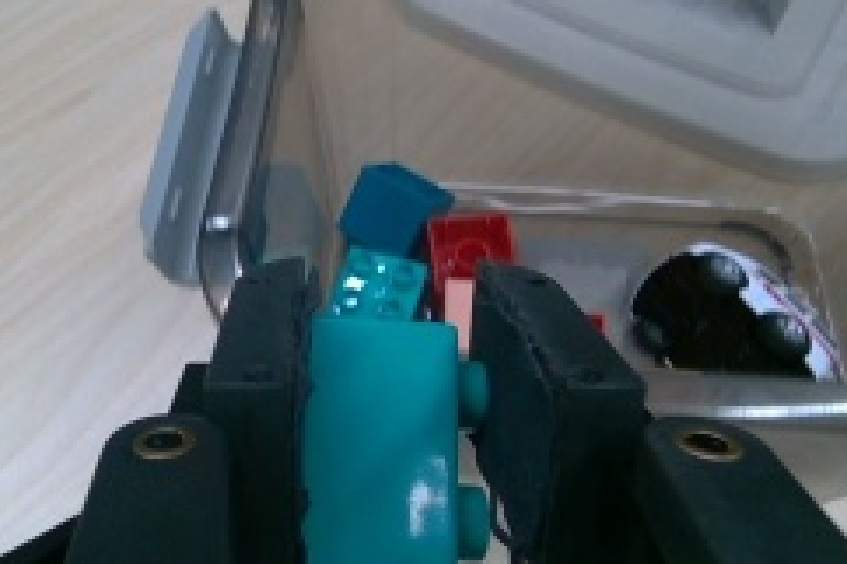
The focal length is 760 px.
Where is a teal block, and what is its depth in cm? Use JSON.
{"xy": [393, 520], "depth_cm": 9.0}
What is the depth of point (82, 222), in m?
0.34
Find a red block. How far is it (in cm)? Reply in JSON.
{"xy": [467, 236], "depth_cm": 29.5}
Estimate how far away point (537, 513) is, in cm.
8.0
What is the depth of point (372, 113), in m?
0.31
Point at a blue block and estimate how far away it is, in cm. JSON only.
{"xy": [393, 201], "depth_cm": 29.2}
